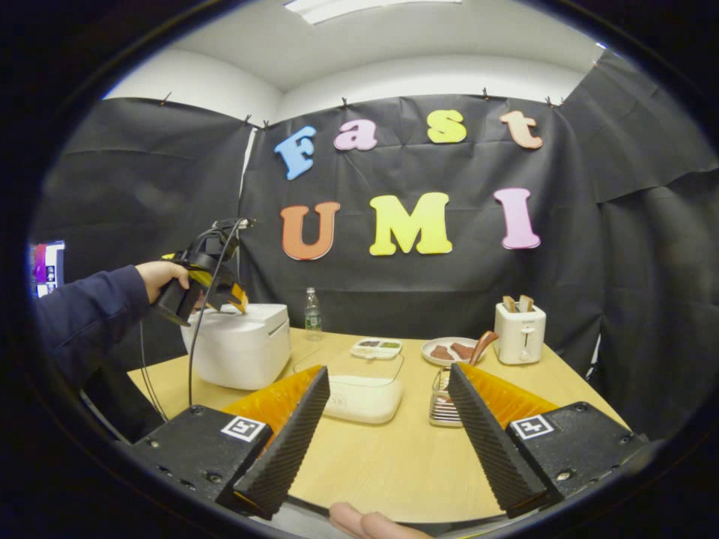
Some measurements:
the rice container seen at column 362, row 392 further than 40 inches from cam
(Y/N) N.
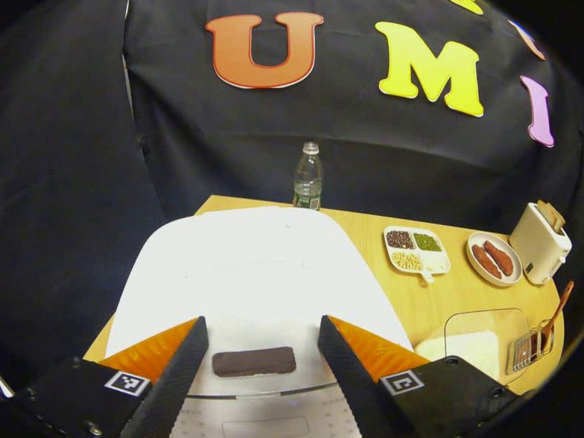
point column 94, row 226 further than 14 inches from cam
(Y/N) Y.
